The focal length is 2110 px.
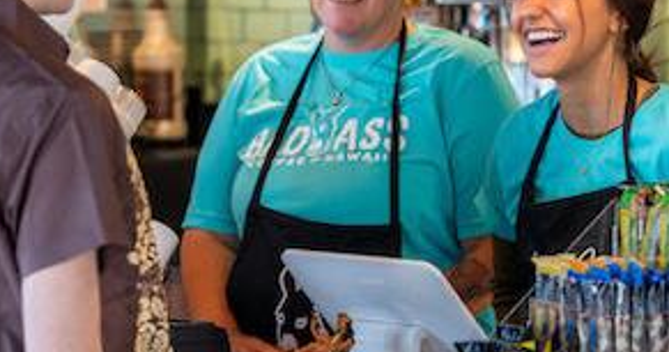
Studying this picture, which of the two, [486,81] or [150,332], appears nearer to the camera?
[150,332]

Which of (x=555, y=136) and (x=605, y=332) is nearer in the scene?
(x=605, y=332)

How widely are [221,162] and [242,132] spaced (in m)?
0.07

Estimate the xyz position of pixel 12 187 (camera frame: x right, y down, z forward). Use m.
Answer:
(-0.33, 0.01, 2.15)

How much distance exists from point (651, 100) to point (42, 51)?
1.52 meters

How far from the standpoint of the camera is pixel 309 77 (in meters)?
3.93

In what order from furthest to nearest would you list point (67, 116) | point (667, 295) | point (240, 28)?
point (240, 28) > point (667, 295) > point (67, 116)

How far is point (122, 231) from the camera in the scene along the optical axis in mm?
2186

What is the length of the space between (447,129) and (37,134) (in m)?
1.78

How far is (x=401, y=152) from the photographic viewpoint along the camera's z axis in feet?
12.6

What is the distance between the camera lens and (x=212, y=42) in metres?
7.69

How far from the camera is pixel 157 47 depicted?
7290 millimetres

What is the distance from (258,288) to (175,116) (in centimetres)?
360

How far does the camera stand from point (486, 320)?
364 cm

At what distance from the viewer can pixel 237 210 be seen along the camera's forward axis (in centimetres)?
390

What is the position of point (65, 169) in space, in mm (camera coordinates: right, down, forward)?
(-274, -7, 2155)

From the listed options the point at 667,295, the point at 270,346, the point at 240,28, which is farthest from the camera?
the point at 240,28

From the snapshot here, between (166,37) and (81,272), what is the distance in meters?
5.25

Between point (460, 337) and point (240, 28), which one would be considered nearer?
point (460, 337)

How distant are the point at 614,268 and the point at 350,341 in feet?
1.20

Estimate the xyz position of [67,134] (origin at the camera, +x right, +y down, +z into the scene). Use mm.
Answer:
(-273, -42, 2163)

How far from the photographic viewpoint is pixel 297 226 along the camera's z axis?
381 cm

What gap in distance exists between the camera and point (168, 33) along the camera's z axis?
748cm
